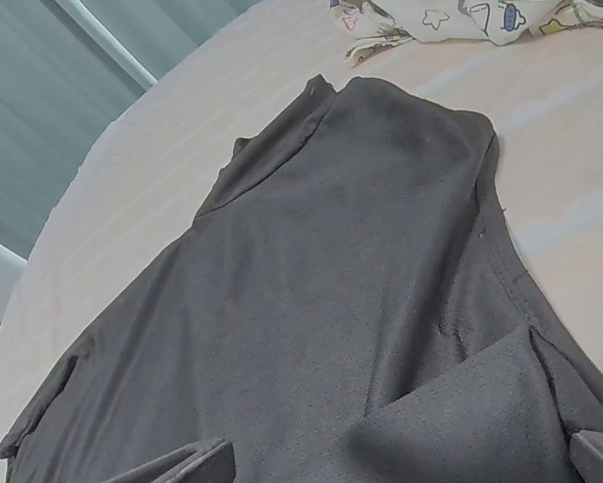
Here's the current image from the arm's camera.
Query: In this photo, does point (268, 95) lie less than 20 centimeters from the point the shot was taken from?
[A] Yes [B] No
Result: [B] No
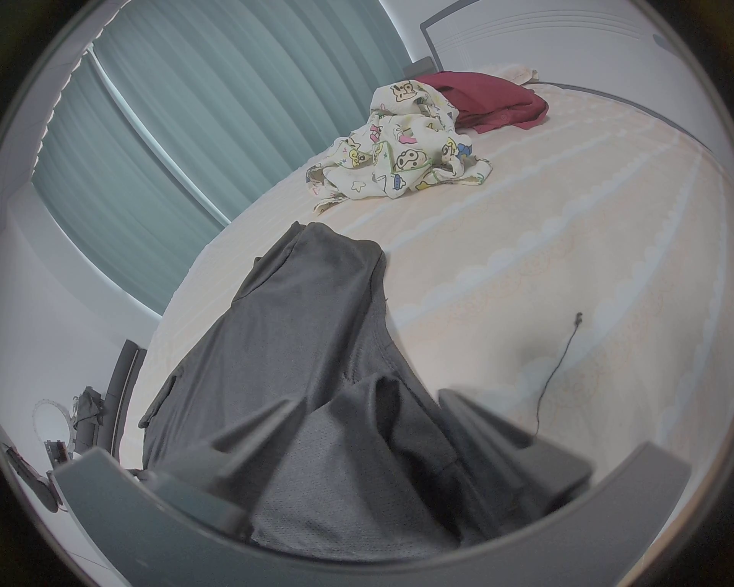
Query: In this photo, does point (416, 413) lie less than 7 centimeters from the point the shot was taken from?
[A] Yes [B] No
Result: [B] No
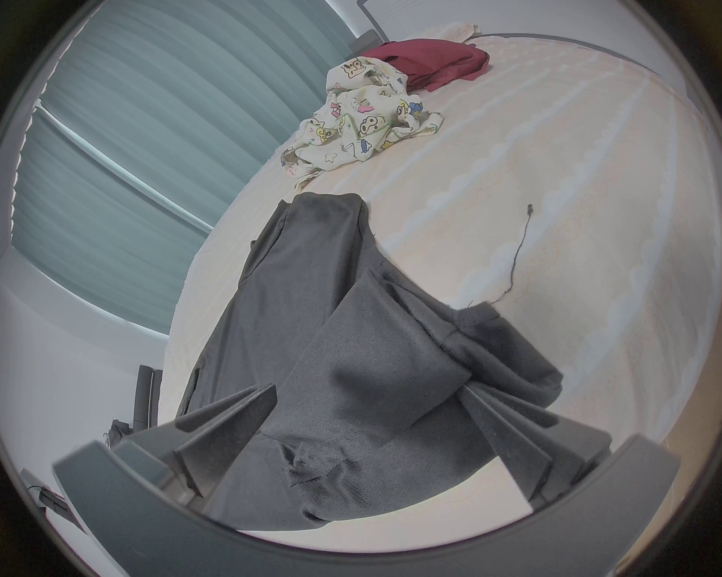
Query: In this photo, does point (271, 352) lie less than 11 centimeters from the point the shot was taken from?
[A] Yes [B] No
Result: [B] No
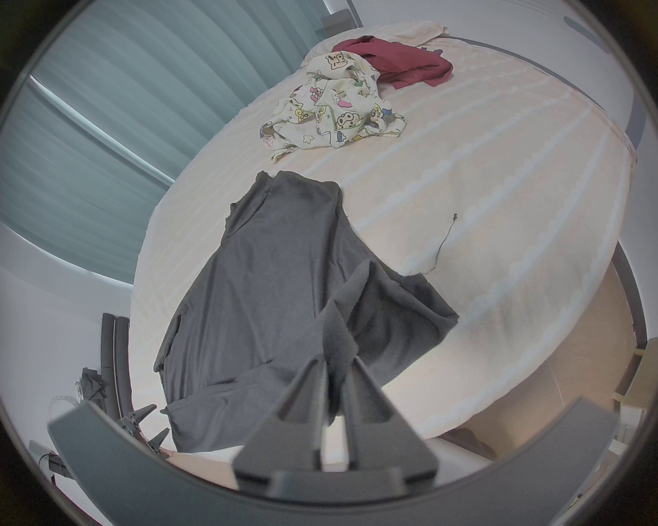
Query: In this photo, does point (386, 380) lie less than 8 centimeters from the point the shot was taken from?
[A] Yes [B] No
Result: [B] No
